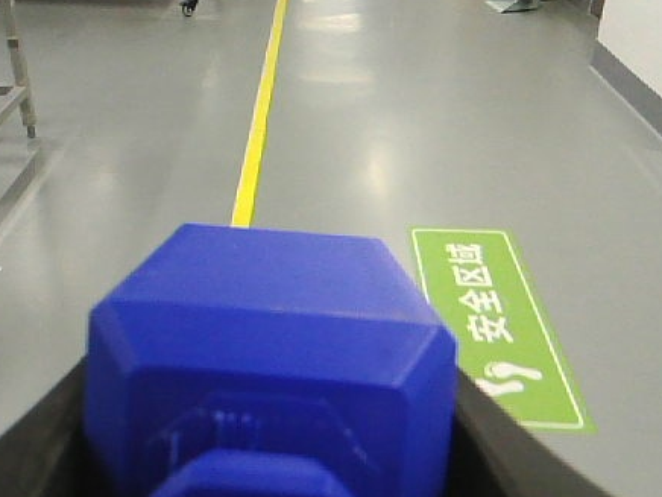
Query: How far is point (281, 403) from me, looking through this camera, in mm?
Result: 81 millimeters.
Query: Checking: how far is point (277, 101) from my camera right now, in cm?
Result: 303.4 centimeters.
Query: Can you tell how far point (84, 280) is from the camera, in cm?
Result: 190.1 centimeters.
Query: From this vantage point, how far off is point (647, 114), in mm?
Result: 2916 millimeters.
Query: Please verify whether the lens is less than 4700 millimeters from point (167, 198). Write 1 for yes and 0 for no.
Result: 1
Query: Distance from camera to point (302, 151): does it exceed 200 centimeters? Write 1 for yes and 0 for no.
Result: 1
